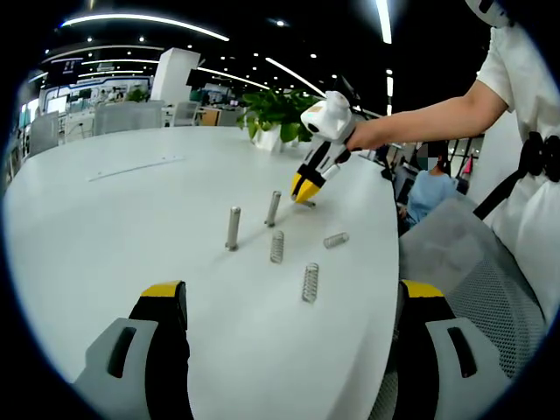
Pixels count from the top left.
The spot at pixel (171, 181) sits 32.5 cm from the camera.
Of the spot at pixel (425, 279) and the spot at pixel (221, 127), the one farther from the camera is the spot at pixel (221, 127).
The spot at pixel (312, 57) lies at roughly 363.9 cm from the camera.
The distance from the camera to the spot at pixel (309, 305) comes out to 17.6 cm.
